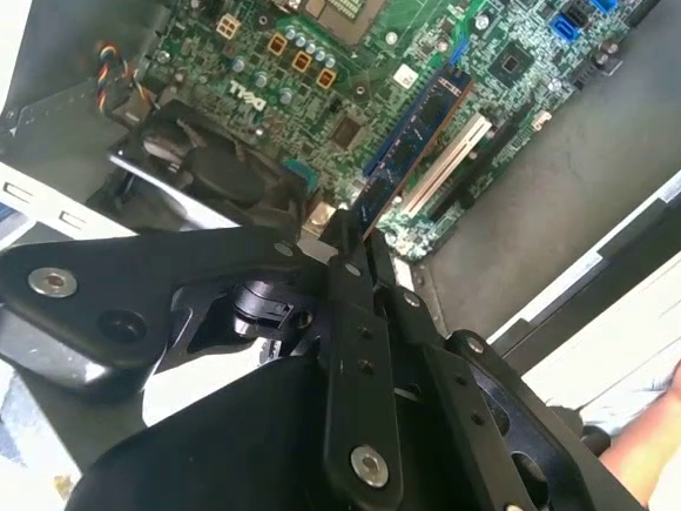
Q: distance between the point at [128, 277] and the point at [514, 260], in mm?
It comes to 251 mm.
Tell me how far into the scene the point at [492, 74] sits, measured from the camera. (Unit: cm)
Around 30.5 cm.
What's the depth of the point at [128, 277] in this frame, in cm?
Approximately 7.9 cm.
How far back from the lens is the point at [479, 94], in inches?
Looks like 12.3 in.
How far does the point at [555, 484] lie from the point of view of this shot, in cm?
Estimated at 8.8 cm.
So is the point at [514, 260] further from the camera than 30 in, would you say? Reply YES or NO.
NO
